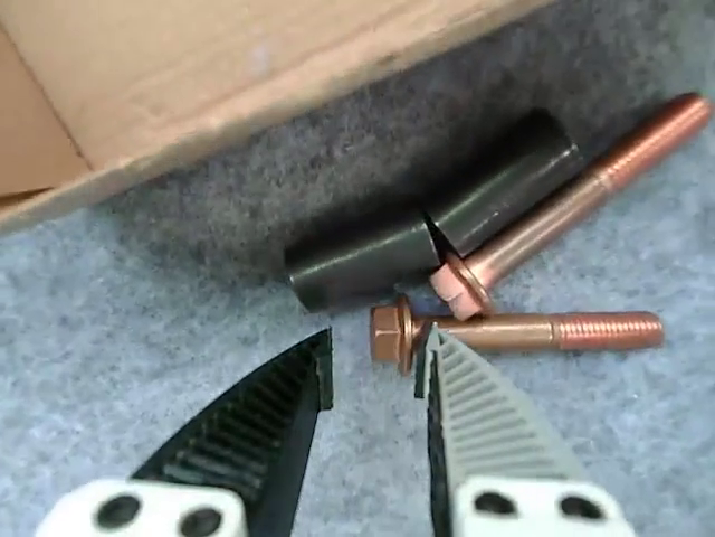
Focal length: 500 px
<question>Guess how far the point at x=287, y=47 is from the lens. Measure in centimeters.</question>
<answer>10.2 cm</answer>
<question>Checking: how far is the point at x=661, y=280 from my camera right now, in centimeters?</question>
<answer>11.6 cm</answer>
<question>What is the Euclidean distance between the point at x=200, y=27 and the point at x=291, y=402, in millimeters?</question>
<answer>77 mm</answer>
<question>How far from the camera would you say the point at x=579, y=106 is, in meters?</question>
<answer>0.105 m</answer>
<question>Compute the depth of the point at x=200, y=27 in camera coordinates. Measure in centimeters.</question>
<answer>10.2 cm</answer>
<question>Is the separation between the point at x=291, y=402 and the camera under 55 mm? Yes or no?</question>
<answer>no</answer>
